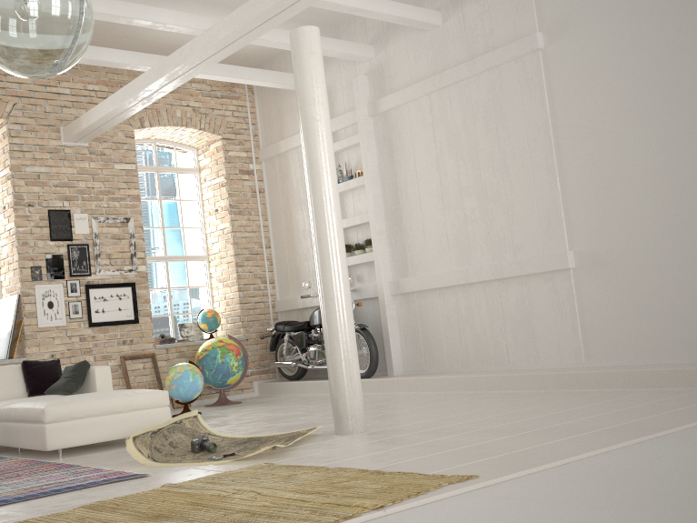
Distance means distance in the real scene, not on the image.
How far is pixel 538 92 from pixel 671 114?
1360 mm

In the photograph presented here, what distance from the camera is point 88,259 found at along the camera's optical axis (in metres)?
9.77

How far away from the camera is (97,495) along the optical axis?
4256mm

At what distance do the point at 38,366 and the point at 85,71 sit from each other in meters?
4.27

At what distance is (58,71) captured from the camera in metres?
3.14

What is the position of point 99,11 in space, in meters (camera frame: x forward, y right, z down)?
(7.69, -2.42, -2.45)

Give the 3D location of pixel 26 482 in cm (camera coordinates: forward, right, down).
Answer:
(490, -204, 141)

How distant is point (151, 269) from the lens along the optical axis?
11184mm

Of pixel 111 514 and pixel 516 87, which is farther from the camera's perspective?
pixel 516 87

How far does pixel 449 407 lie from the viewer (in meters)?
7.35

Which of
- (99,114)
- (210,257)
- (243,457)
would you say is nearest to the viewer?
(243,457)

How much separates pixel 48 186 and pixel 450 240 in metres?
4.85

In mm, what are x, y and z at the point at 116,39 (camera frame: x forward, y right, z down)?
(10106, -2949, -2848)

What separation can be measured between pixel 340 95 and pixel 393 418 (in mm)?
5278

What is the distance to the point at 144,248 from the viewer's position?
1038 cm

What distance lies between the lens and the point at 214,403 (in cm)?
1019

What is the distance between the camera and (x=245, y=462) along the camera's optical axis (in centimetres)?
504

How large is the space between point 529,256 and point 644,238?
3.90 feet

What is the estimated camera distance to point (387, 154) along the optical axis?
33.5 feet

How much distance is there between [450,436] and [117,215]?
6.17 m

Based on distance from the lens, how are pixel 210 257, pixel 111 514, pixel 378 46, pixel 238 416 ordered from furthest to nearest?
pixel 210 257 → pixel 378 46 → pixel 238 416 → pixel 111 514

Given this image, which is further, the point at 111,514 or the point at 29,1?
the point at 111,514

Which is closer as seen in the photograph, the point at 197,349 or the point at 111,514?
the point at 111,514
